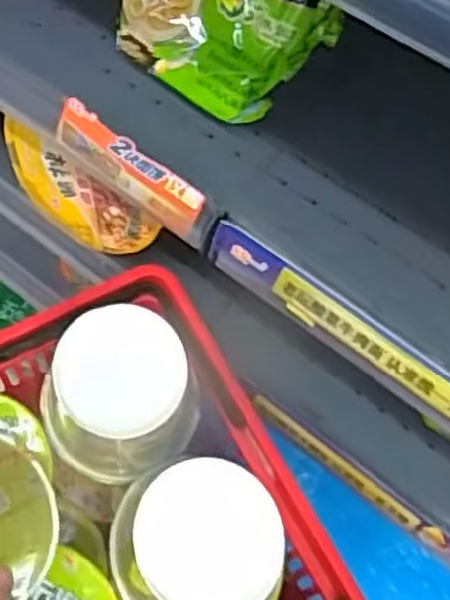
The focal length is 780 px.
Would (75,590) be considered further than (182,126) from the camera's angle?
Yes

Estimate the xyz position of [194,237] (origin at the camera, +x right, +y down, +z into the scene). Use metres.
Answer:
(-0.022, -0.045, 0.563)

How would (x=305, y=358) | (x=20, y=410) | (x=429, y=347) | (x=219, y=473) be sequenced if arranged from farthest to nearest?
(x=305, y=358)
(x=20, y=410)
(x=219, y=473)
(x=429, y=347)

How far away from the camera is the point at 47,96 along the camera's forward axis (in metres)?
0.582

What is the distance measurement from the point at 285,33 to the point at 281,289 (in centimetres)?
17.2

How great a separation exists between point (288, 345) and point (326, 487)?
0.217 meters

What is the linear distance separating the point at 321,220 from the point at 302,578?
307mm

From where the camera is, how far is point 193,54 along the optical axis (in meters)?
0.530

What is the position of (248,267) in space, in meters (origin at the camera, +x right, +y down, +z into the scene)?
(0.016, -0.023, 0.547)

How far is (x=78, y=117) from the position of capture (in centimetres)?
54.6

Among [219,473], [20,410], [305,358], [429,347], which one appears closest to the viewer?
[429,347]

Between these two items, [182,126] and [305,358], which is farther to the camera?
[305,358]

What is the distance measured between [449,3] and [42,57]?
391mm

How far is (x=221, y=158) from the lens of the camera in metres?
0.561

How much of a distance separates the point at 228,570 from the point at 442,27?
0.401m

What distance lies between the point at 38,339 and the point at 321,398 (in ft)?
0.873

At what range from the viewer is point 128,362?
60.2 cm

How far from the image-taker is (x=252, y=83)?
52.1 centimetres

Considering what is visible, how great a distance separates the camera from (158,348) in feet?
1.983

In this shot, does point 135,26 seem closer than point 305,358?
Yes

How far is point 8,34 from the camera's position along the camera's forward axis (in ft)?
1.941

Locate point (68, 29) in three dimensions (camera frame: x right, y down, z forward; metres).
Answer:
(-0.125, -0.217, 0.595)

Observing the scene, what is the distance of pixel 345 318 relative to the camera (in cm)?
52.7
